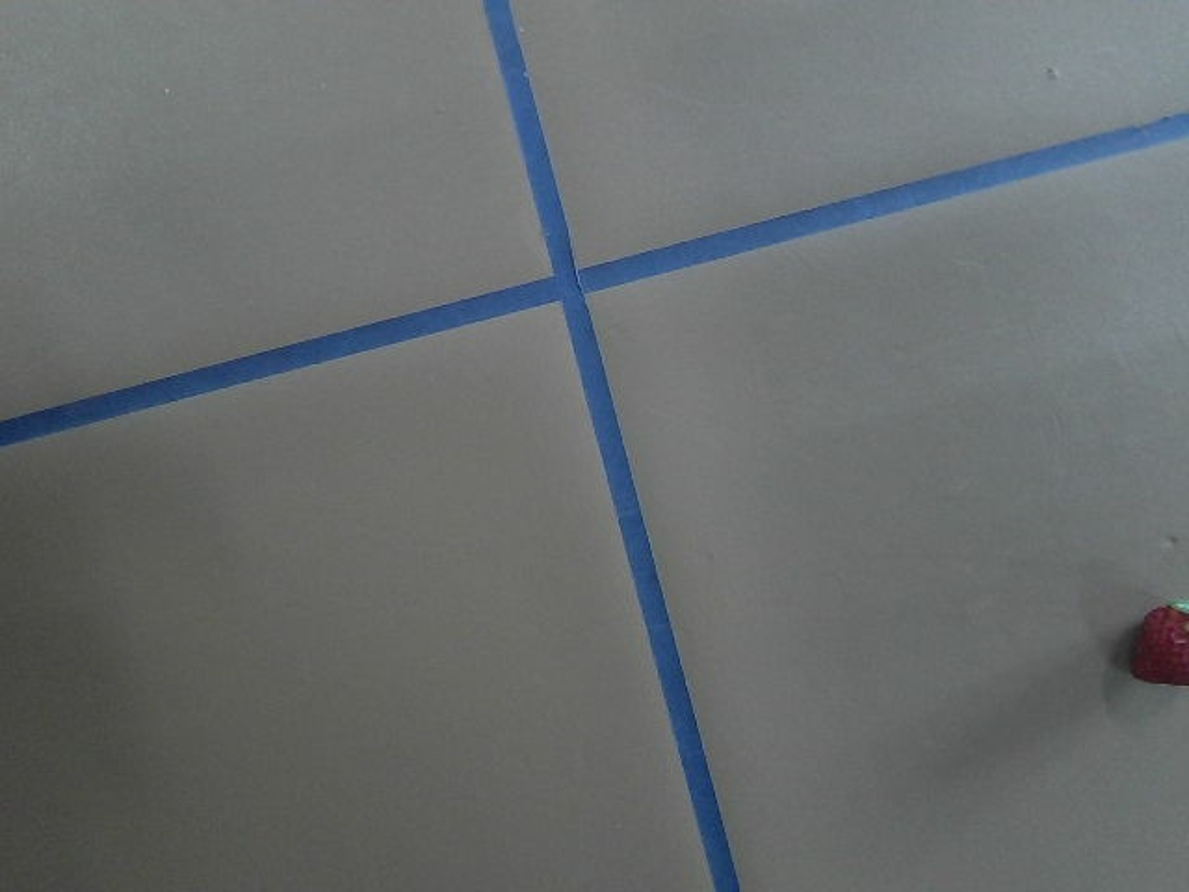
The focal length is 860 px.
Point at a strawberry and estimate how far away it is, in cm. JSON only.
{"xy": [1162, 645], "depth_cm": 32.6}
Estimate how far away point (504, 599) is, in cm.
34.2
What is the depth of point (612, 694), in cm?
34.3
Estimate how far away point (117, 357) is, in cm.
34.0
